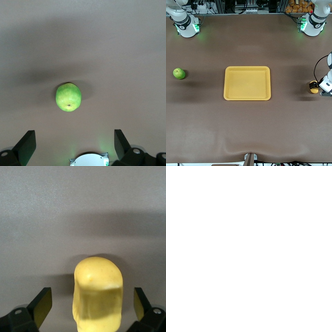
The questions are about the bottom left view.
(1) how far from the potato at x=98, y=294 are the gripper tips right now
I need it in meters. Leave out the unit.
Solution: 0.022
